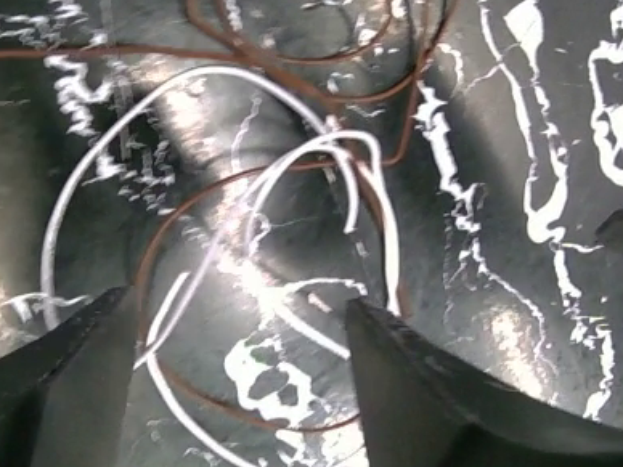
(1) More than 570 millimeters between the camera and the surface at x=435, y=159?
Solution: No
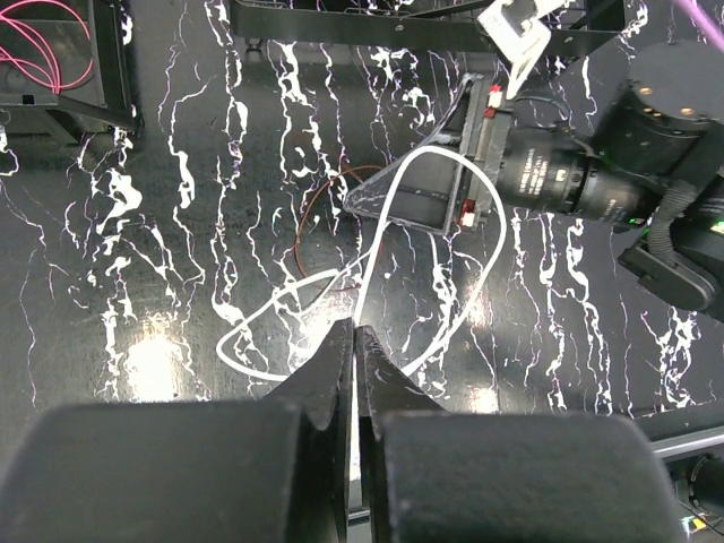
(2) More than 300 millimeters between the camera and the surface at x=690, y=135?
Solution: No
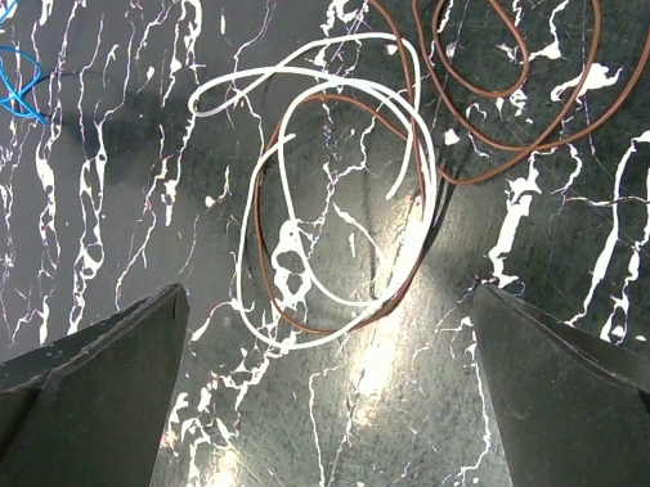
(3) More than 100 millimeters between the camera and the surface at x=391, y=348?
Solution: Yes
